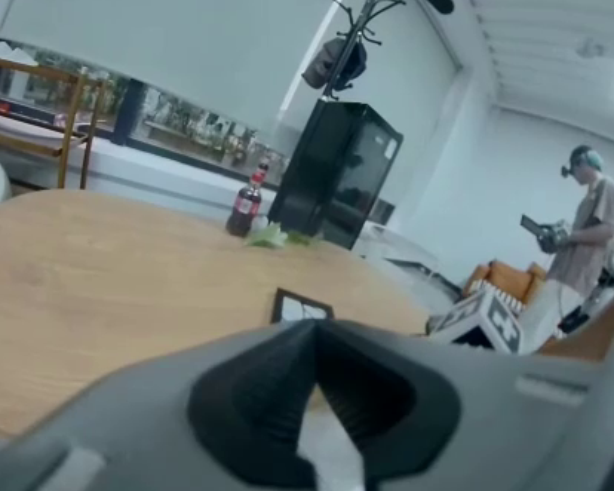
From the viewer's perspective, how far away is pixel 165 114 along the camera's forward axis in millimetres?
1054

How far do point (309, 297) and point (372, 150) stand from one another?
3.104ft

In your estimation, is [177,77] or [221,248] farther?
[177,77]

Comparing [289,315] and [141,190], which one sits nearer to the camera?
[289,315]

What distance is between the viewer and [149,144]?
3.565 feet

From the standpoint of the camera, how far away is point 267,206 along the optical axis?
1420 mm

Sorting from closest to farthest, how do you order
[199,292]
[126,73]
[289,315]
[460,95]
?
[199,292] → [289,315] → [126,73] → [460,95]

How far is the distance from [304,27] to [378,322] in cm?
170.6

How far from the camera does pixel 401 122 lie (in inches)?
75.30

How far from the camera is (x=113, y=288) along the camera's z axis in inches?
9.76

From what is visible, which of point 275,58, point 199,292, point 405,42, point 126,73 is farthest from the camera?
point 405,42

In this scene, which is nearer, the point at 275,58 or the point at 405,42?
the point at 275,58

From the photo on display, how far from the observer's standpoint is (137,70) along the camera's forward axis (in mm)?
775

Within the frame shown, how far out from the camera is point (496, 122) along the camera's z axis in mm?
2436

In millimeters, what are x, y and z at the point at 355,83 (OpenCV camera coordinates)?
(389, -1254, 1449)

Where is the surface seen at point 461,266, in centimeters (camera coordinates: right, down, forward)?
(222.6, 35.8, 289.6)

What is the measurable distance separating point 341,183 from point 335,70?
1.829 ft

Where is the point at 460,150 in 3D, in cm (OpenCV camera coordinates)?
(202.9, -118.0, 242.1)

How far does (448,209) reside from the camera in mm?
2991

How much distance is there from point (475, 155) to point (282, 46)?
3145 millimetres

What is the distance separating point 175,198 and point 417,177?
250.2cm

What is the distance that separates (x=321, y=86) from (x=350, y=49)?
0.235 m

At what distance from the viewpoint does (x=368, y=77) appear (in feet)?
4.843
